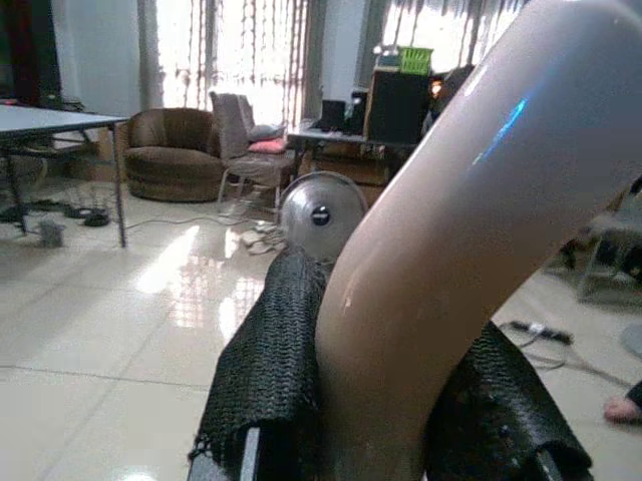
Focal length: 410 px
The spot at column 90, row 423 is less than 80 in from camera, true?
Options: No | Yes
Yes
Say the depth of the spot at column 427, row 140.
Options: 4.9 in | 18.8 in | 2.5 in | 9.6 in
2.5 in
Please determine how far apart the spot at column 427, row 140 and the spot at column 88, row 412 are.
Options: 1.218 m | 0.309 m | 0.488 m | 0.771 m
1.218 m
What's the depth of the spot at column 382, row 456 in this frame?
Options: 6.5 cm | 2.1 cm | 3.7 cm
6.5 cm
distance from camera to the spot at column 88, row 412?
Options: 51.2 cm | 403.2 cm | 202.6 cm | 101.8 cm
101.8 cm
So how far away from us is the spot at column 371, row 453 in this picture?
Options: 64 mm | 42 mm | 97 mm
64 mm
